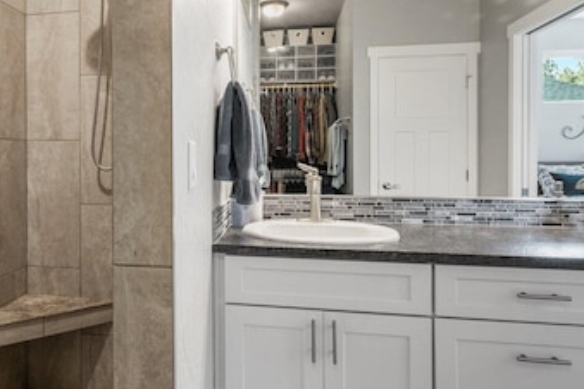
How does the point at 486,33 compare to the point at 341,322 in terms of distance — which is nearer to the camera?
the point at 341,322

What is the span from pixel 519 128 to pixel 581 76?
0.30m

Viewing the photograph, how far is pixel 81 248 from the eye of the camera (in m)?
2.20

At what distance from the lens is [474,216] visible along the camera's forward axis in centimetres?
216

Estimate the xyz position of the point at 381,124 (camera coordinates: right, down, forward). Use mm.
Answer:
(355, -302, 2136)

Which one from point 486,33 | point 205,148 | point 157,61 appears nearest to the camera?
point 157,61

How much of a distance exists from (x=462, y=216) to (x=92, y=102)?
5.59ft

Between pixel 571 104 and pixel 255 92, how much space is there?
1.25 metres

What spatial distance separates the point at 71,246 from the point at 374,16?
174cm

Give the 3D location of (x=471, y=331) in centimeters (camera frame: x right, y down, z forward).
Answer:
(51, 40, 159)

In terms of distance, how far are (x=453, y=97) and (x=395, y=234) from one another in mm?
708

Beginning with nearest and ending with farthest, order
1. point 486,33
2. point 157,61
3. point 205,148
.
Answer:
point 157,61 → point 205,148 → point 486,33

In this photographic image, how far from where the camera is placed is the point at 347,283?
5.21 ft

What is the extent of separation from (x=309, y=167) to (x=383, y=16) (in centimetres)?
71

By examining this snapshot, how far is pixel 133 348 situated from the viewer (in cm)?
102

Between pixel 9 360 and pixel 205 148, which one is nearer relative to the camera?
pixel 205 148

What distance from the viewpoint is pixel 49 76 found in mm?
2128

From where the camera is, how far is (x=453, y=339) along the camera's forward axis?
1588mm

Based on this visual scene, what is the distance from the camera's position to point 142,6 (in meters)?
0.95

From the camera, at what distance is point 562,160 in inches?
85.3

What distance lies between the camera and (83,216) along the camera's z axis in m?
2.19

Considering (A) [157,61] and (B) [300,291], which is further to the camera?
(B) [300,291]

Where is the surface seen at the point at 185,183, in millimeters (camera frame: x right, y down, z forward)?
(-261, -28, 1126)
